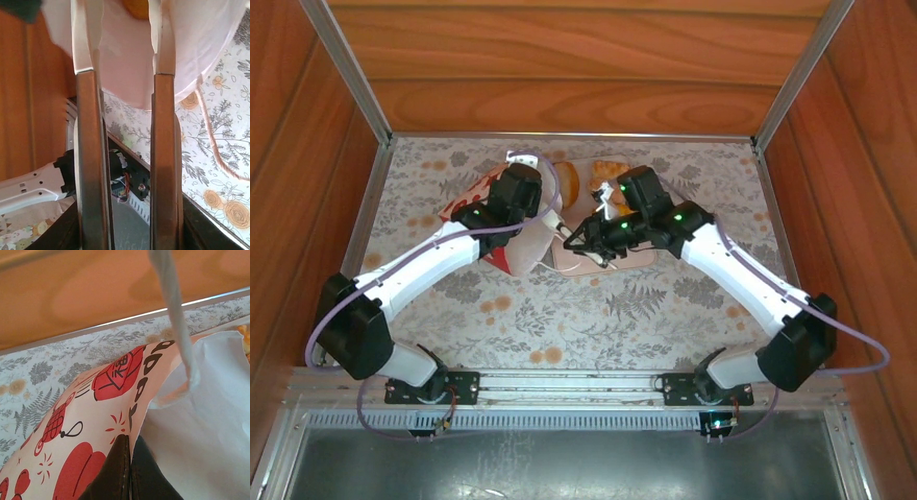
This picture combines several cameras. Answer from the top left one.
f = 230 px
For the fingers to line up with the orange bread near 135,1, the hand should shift 0.7 centimetres to the right.
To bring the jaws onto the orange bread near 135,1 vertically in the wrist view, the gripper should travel 8.7 centimetres up.
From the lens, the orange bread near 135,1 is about 29.0 centimetres away.
